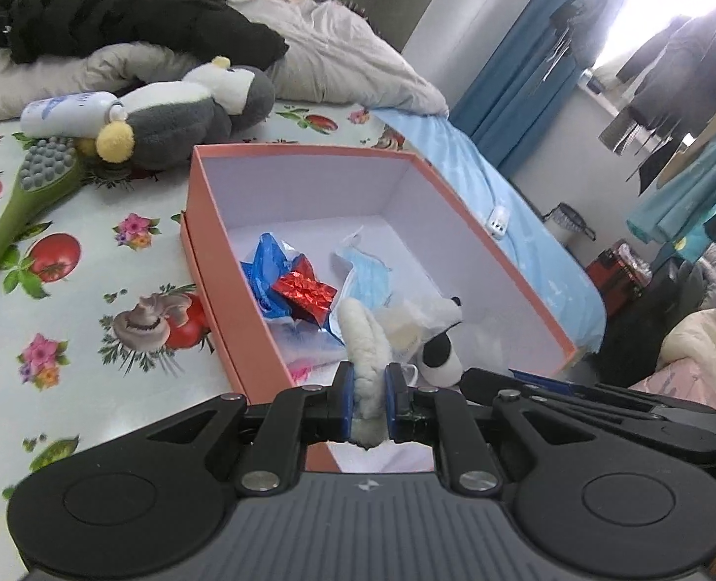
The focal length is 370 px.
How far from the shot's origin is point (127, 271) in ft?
1.114

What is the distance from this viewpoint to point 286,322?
29.7 cm

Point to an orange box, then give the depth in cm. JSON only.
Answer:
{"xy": [222, 315], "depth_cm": 29.9}

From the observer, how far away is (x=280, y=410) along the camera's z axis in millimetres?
89

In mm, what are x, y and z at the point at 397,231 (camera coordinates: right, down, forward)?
(59, -89, 545)

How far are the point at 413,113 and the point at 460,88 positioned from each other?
162.9 centimetres

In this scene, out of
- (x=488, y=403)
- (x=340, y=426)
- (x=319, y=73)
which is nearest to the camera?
(x=340, y=426)

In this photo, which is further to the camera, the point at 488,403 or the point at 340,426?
the point at 488,403

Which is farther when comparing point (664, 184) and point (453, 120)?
point (453, 120)

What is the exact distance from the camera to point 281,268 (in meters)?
0.369

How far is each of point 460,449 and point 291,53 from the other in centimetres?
78.5

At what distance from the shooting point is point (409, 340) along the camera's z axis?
1.140 ft

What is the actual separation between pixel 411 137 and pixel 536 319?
0.595 metres

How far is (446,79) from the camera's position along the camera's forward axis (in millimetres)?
2036

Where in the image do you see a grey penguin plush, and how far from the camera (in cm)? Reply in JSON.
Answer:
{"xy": [184, 119], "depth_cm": 38.0}

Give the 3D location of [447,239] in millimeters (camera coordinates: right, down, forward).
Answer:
(118, -67, 475)

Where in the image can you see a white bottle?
(68, 116)

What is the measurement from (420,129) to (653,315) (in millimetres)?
1319

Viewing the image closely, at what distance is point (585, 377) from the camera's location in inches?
56.51

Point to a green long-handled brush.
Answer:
(30, 193)

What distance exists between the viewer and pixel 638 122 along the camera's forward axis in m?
0.823
